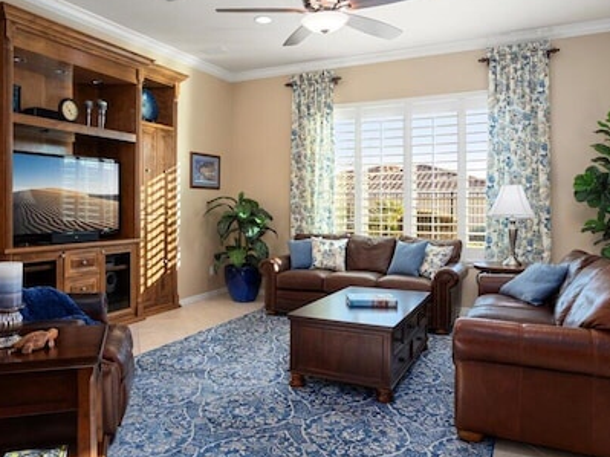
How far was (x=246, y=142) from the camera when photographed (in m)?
6.91

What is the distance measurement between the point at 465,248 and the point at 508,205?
1112mm

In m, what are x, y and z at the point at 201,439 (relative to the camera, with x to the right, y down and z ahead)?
(-0.57, 1.13, 2.67)

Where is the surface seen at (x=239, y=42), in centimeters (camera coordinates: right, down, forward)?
(-76, -215, 550)

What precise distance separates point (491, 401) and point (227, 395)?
5.31 feet

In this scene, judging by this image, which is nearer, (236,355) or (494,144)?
(236,355)

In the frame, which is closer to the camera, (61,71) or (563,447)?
(563,447)

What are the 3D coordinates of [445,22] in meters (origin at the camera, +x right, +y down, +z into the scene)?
(1.43, -2.12, 4.99)

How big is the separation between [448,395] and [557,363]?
1.05m

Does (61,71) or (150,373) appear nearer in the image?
(150,373)

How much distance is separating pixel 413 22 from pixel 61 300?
4.18 meters

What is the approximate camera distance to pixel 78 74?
4.77 metres

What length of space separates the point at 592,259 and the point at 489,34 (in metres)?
2.86

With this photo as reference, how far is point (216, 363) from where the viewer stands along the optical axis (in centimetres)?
389

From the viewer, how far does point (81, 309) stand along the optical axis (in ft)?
9.77

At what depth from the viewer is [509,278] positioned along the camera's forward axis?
4.48 metres

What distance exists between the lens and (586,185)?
4.59 meters

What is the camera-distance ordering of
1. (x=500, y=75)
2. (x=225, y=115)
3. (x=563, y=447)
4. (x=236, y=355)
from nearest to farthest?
(x=563, y=447), (x=236, y=355), (x=500, y=75), (x=225, y=115)

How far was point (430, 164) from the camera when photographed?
5.91 metres

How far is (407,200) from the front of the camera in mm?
6031

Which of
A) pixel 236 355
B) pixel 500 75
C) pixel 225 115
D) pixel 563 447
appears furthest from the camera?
pixel 225 115

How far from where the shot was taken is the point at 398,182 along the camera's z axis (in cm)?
608

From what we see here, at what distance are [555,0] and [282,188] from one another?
374 cm
